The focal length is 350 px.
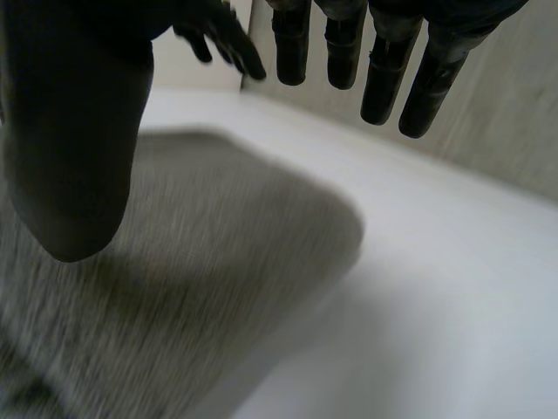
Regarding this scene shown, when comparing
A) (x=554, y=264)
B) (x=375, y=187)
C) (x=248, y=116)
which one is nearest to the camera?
(x=554, y=264)

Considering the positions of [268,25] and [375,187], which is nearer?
[375,187]

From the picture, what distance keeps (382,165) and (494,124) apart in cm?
20.2

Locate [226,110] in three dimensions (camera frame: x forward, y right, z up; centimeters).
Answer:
(70.2, -10.1, 19.6)

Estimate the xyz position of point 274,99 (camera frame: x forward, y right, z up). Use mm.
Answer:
(888, -4, 276)

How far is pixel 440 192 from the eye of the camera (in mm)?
489

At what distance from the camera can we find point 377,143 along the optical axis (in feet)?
2.234

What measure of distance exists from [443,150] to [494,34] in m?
0.196

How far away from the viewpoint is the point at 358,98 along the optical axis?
72.3 centimetres

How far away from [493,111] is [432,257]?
37.5 centimetres

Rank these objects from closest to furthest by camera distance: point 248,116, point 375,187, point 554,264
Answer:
1. point 554,264
2. point 375,187
3. point 248,116

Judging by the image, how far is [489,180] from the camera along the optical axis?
0.584 meters

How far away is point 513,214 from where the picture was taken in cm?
46.3

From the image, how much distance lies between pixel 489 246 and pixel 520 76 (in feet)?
1.078

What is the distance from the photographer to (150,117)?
57.6 centimetres

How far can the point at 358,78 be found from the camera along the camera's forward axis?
2.337 ft

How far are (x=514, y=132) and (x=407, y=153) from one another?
0.171m

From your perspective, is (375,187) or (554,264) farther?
(375,187)

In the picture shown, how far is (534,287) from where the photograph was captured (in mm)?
305

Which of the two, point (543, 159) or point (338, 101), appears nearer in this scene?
point (543, 159)

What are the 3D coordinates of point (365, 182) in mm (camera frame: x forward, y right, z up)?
(476, 124, 34)

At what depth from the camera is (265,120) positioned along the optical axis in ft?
2.262

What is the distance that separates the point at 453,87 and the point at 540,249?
334 millimetres
